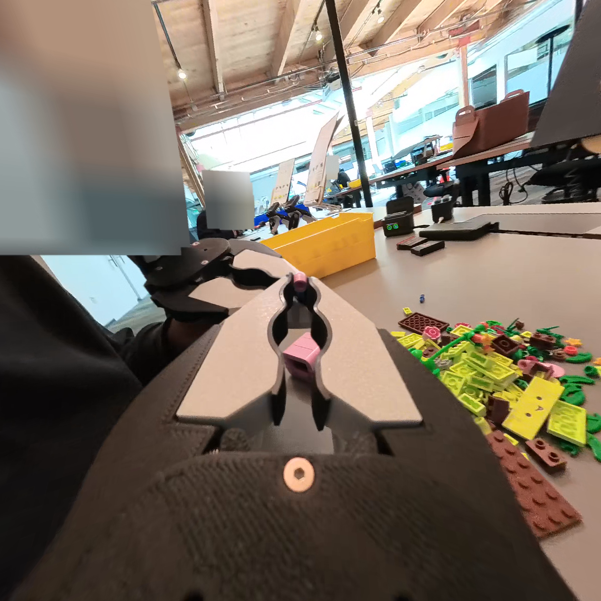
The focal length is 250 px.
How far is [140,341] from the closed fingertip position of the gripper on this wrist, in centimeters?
26.2

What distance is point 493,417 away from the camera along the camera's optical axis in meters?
0.175

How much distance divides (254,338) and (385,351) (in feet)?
0.147

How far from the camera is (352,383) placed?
0.073 m

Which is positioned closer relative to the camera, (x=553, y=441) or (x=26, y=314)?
(x=553, y=441)

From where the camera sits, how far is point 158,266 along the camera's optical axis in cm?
21.2

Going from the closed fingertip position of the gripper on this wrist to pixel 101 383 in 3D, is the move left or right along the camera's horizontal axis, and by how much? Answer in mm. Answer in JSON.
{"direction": "left", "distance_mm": 187}

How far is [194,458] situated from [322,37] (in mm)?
6836

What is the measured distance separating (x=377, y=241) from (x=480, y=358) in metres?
0.567

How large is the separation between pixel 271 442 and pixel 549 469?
0.191 meters

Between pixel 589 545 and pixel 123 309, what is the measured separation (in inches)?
203.25

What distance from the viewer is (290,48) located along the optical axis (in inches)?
186.61

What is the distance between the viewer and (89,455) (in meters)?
0.192

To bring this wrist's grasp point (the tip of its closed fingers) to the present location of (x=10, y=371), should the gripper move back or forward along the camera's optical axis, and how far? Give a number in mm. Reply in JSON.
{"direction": "forward", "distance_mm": 24}

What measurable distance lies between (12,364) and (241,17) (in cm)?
547.3

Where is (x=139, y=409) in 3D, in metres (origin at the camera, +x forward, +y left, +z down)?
(0.066, 0.042, 0.029)

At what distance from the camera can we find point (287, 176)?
2498mm

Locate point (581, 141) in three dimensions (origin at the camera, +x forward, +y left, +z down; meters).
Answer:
(0.316, -0.352, -0.199)

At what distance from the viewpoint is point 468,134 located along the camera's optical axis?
188.9cm

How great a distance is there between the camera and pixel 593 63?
30.5cm

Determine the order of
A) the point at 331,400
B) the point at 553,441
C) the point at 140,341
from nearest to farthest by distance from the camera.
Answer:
the point at 331,400 → the point at 553,441 → the point at 140,341

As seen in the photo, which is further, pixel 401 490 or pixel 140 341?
pixel 140 341

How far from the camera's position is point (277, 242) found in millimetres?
728

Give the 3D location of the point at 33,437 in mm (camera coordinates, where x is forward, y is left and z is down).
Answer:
(175, 185, 95)

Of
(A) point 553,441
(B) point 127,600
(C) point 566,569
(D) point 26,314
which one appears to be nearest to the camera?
(B) point 127,600

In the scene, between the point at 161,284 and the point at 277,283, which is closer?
the point at 277,283

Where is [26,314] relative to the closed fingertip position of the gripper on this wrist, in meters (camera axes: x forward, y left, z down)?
(0.066, 0.238, 0.027)
